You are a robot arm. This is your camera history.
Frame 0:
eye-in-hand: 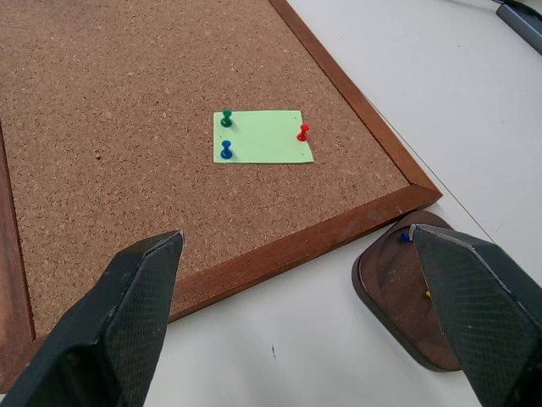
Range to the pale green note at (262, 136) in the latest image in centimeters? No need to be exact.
Along the camera's viewing axis, the pale green note at (262, 136) in the latest image is 25 centimeters out.
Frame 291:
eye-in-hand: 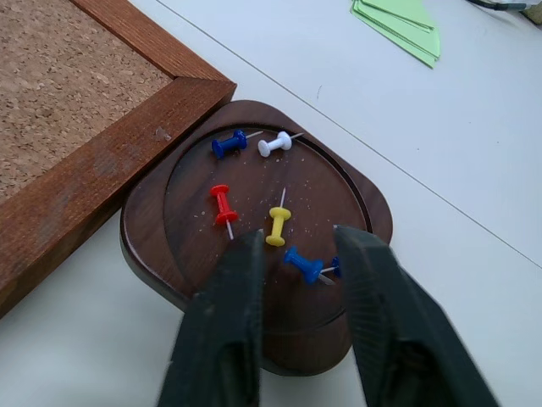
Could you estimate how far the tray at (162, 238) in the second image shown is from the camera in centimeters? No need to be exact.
From where the picture was taken, the tray at (162, 238) in the second image shown is about 11 centimeters away.
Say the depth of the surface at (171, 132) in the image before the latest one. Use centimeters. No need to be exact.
The surface at (171, 132) in the image before the latest one sits 25 centimeters from the camera.
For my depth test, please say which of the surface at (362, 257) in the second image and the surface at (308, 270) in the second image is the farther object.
Between the surface at (362, 257) in the second image and the surface at (308, 270) in the second image, the object deeper in the scene is the surface at (308, 270) in the second image.
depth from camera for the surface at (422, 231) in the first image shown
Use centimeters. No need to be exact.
The surface at (422, 231) in the first image shown sits 10 centimeters from the camera.
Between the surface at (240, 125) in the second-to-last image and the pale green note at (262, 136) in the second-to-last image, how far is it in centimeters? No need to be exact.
The pale green note at (262, 136) in the second-to-last image and the surface at (240, 125) in the second-to-last image are 2 centimeters apart.
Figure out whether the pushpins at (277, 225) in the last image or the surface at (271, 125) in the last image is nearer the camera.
Of the surface at (271, 125) in the last image and the pushpins at (277, 225) in the last image, the shallower in depth is the pushpins at (277, 225) in the last image.
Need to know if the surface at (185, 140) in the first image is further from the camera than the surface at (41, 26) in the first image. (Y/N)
N
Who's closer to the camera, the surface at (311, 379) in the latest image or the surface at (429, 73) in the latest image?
Comparing the surface at (311, 379) in the latest image and the surface at (429, 73) in the latest image, the smaller distance from the camera belongs to the surface at (311, 379) in the latest image.
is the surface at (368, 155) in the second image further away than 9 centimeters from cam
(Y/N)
Y
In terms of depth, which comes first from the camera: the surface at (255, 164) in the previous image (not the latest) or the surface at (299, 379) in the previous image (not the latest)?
Between the surface at (299, 379) in the previous image (not the latest) and the surface at (255, 164) in the previous image (not the latest), the nearer to the camera turns out to be the surface at (299, 379) in the previous image (not the latest).
